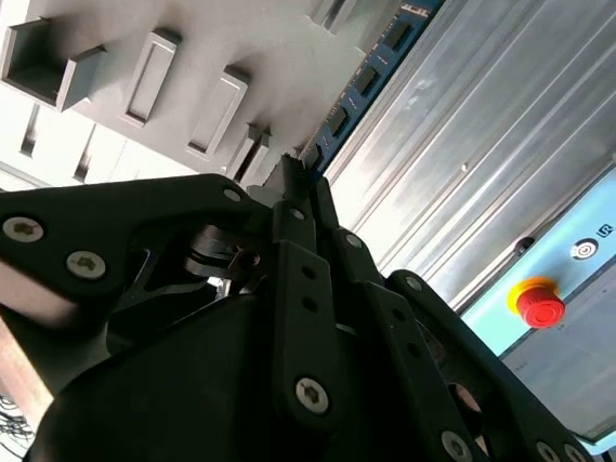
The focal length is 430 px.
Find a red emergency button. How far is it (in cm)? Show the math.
Location: (542, 308)
Endpoints: (532, 289), (550, 326)
Apparent size = sqrt((550 - 532)^2 + (326 - 289)^2) = 41 px
Real size: about 2.9 cm
Distance = focal length * real size / apparent size = 430 * 2.9 / 41 = 30.4 cm
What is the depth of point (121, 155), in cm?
30.5
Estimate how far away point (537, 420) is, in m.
0.090
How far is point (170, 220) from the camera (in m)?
0.097
